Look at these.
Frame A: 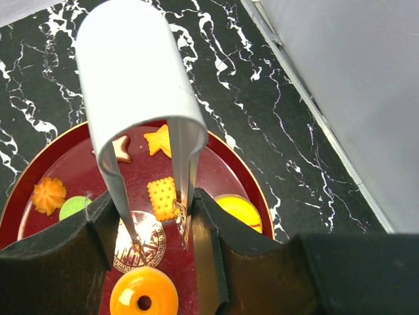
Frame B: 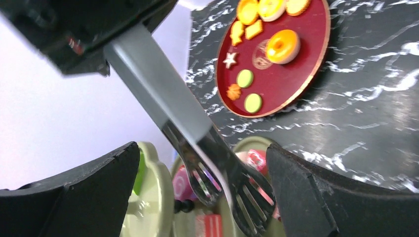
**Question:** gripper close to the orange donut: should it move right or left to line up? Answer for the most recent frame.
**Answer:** Right

